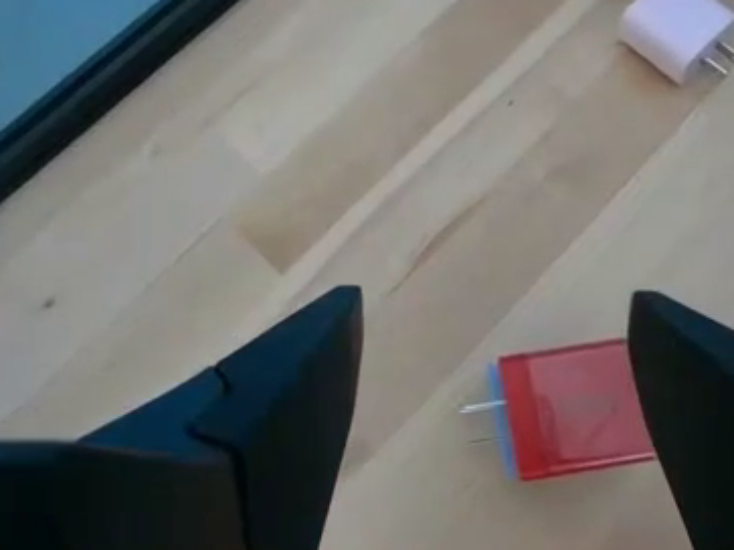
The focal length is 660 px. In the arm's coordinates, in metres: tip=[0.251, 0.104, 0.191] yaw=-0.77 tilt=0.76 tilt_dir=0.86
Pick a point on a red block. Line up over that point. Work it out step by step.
Red block: pixel (577, 425)
Going straight down, the gripper lands at: (481, 421)
Gap right in the image ≈ 0.035 m
Gap up in the image ≈ -0.005 m
Image right, in the arm's axes = (cos(yaw), sin(yaw)) = (cos(-0.77), sin(-0.77)) = (0.718, -0.696)
Image up, in the arm's axes = (-sin(yaw), cos(yaw)) = (0.696, 0.718)
Move = gap right × image right + gap up × image up = 0.035 × (0.718, -0.696) + (-0.005) × (0.696, 0.718) = (0.022, -0.028) m
Target = tip + move = (0.251, 0.104) + (0.022, -0.028) = (0.273, 0.076) m
Length of the move = √(0.022² + (-0.028)²) = 0.036 m
Lined up before moving (within 0.02 m)? 0.036 ≥ 0.02, so no
